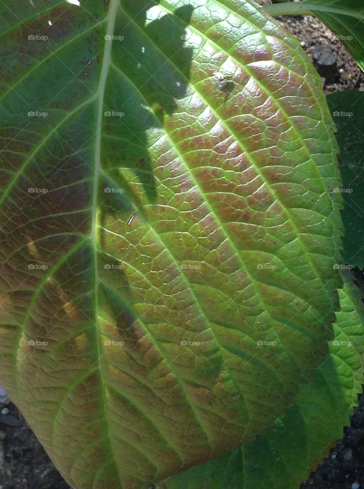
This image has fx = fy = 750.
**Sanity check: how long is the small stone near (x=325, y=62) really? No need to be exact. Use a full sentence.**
Based on the photo, the length of the small stone near (x=325, y=62) is estimated at 20 millimeters.

